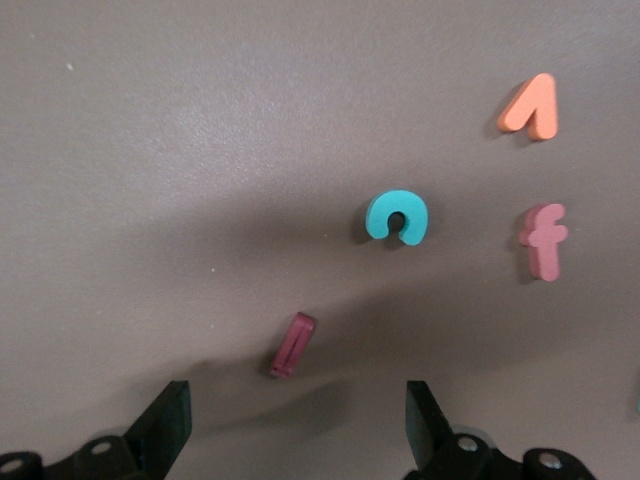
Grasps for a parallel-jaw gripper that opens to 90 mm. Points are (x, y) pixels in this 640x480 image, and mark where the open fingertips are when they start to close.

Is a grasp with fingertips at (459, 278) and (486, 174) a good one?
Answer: No

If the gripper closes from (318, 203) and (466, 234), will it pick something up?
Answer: Yes

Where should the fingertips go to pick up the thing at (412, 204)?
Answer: [[381, 263], [410, 163]]

